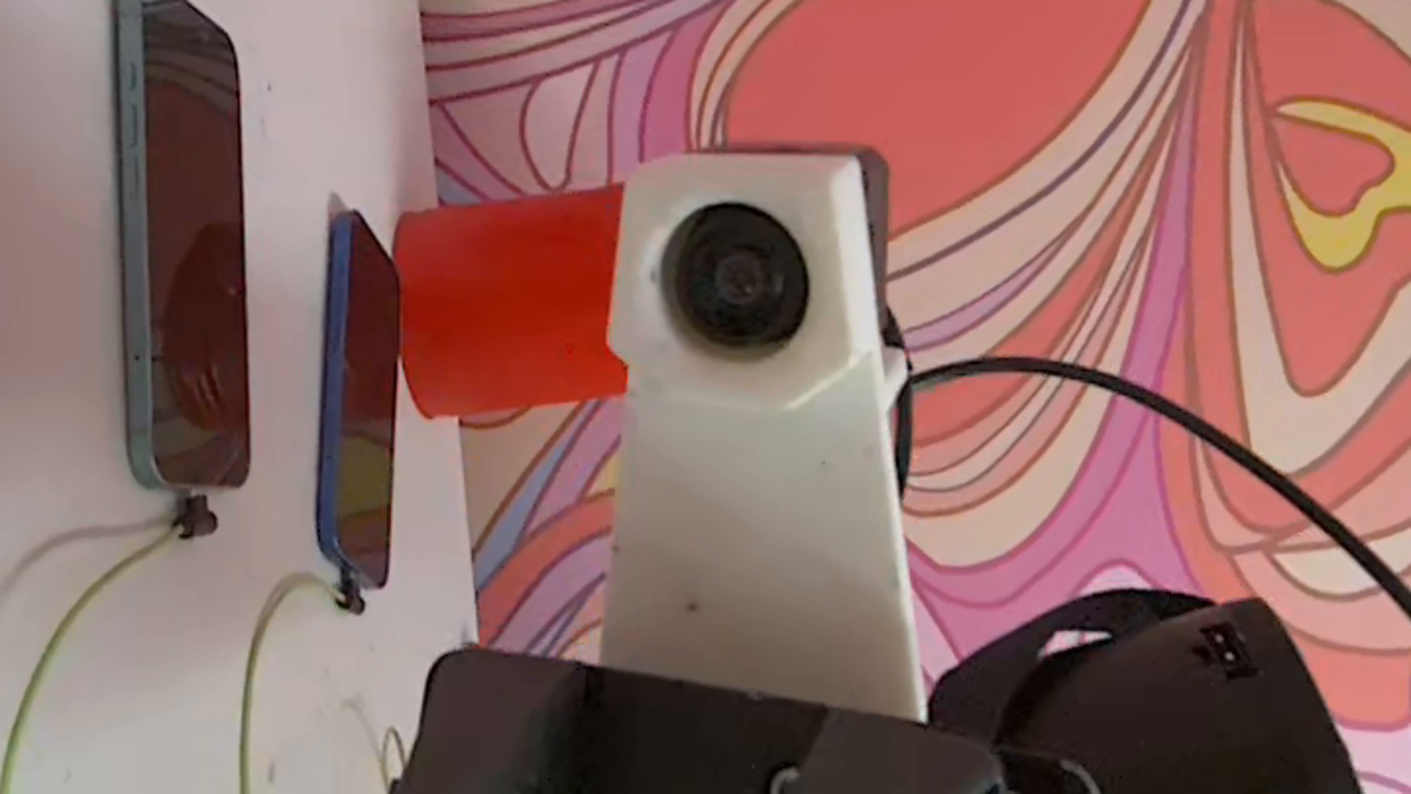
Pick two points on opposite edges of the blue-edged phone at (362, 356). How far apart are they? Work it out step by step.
Physical span ≈ 15.1 cm
Opposite edges: (351, 577), (369, 226)
Span in pixels = sqrt((369 - 351)^2 + (577 - 226)^2) = 351 px
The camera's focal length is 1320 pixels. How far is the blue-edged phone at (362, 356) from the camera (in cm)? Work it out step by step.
Depth = focal length * physical span / span in pixels = 1320 * 15.1 / 351 = 56.8 cm
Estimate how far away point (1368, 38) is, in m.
0.746
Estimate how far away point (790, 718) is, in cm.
18.5
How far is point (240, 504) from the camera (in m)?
0.448
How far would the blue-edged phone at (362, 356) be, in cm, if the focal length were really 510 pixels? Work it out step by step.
Depth = focal length * physical span / span in pixels = 510 * 15.1 / 351 = 21.9 cm
